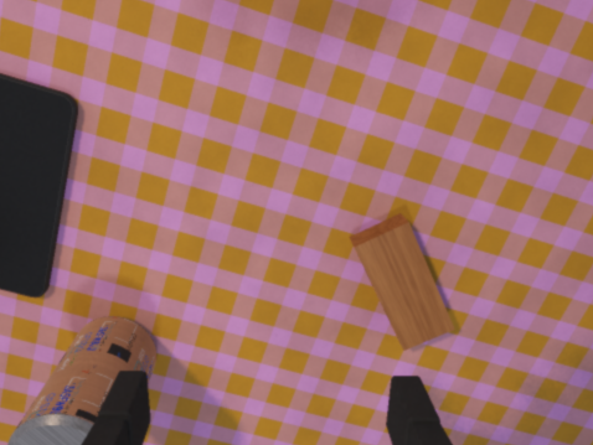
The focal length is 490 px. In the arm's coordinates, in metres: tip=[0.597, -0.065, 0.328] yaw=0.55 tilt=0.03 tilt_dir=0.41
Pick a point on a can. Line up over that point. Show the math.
Can: at (78, 392)
Where the gripper would land: (261, 183)
Error right in the image ~ -0.111 m
Error up in the image ~ -0.106 m
Image right, in the arm's axes = (cos(yaw), sin(yaw)) = (cos(0.55), sin(0.55)) = (0.853, 0.523)
Image up, in the arm's axes = (-sin(yaw), cos(yaw)) = (-0.523, 0.853)
Move = error right * image right + error up * image up = -0.111 * (0.853, 0.523) + (-0.106) * (-0.523, 0.853) = (-0.039, -0.148) m
New position = tip + move = (0.597, -0.065) + (-0.039, -0.148) = (0.558, -0.213) m
Length of the move = sqrt((-0.039)**2 + (-0.148)**2) = 0.153 m
Lined up to begin with (within 0.02 m)? 0.153 >= 0.02, so no
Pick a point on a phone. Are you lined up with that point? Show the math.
Phone: at (8, 181)
Where the gripper would land: (261, 183)
Error right in the image ~ -0.177 m
Error up in the image ~ 0.003 m
Image right, in the arm's axes = (cos(yaw), sin(yaw)) = (cos(0.55), sin(0.55)) = (0.853, 0.523)
Image up, in the arm's axes = (-sin(yaw), cos(yaw)) = (-0.523, 0.853)
Move = error right * image right + error up * image up = -0.177 * (0.853, 0.523) + 0.003 * (-0.523, 0.853) = (-0.153, -0.090) m
New position = tip + move = (0.597, -0.065) + (-0.153, -0.090) = (0.444, -0.155) m
Length of the move = sqrt((-0.153)**2 + (-0.090)**2) = 0.178 m
Lined up (within 0.02 m)? 0.178 >= 0.02, so no
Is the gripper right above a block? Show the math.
Block: at (402, 281)
Where the gripper would land: (261, 183)
Error right in the image ~ 0.102 m
Error up in the image ~ -0.069 m
Image right, in the arm's axes = (cos(yaw), sin(yaw)) = (cos(0.55), sin(0.55)) = (0.853, 0.523)
Image up, in the arm's axes = (-sin(yaw), cos(yaw)) = (-0.523, 0.853)
Move = error right * image right + error up * image up = 0.102 * (0.853, 0.523) + (-0.069) * (-0.523, 0.853) = (0.123, -0.006) m
New position = tip + move = (0.597, -0.065) + (0.123, -0.006) = (0.720, -0.071) m
Length of the move = sqrt(0.123**2 + (-0.006)**2) = 0.123 m
Lined up (within 0.02 m)? 0.123 >= 0.02, so no
